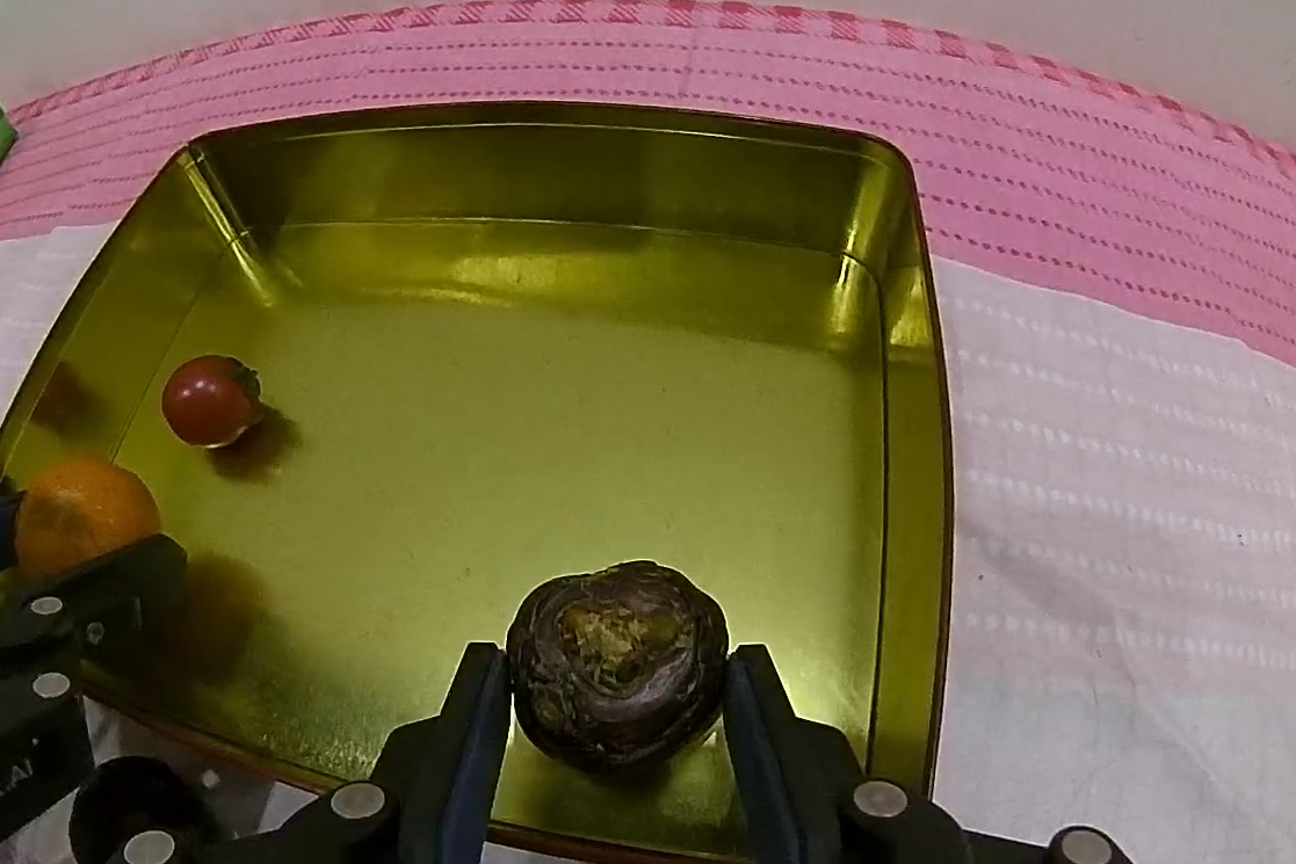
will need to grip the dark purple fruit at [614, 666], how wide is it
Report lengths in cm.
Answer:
~3.5 cm
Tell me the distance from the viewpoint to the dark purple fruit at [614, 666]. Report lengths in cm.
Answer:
~10.7 cm
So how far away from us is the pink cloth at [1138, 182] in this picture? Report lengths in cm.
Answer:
~22.1 cm
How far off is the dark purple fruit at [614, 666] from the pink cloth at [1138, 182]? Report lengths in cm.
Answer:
~29.3 cm
